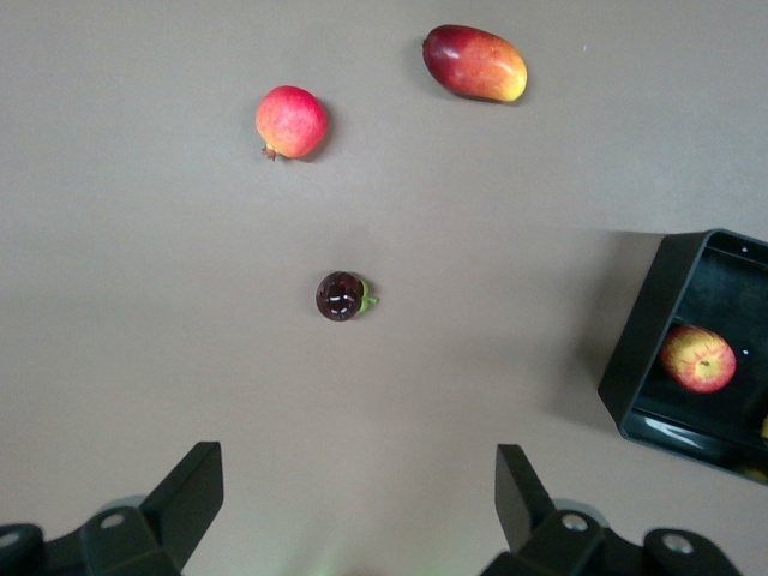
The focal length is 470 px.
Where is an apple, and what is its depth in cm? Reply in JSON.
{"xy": [697, 357], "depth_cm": 51.6}
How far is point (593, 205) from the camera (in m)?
0.564
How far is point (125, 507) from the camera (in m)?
0.111
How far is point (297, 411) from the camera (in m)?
0.650
